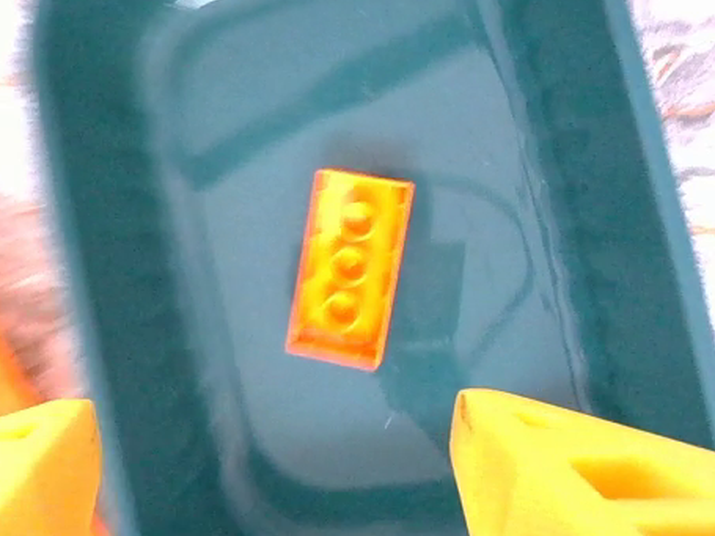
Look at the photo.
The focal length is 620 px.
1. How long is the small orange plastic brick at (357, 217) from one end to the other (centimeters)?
About 6.7 cm.
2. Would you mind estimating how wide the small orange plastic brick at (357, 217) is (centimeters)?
Probably around 3.4 cm.
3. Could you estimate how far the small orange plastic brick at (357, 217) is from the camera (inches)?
It's roughly 8.4 in from the lens.
